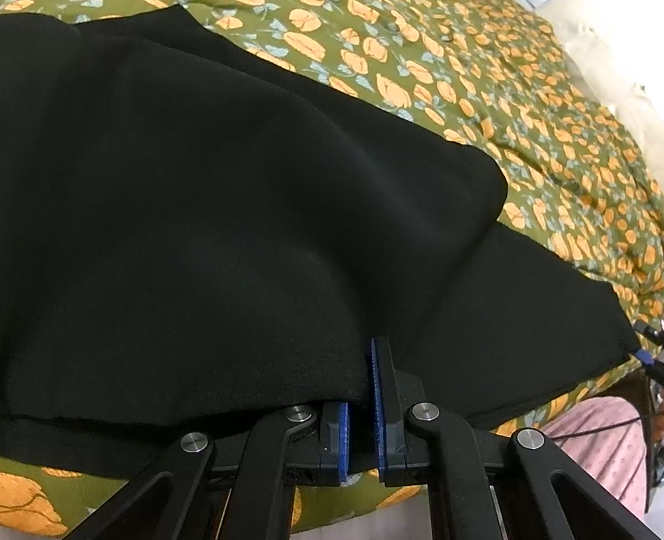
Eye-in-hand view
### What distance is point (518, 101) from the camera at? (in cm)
The camera is 59.2cm from point (518, 101).

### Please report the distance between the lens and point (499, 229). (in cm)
29.4cm, roughly.

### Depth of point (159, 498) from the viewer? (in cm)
5.3cm or so.

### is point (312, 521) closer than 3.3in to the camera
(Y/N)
N.

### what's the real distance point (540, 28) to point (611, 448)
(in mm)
The distance is about 1474mm.

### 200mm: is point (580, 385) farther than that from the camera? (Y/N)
Y.

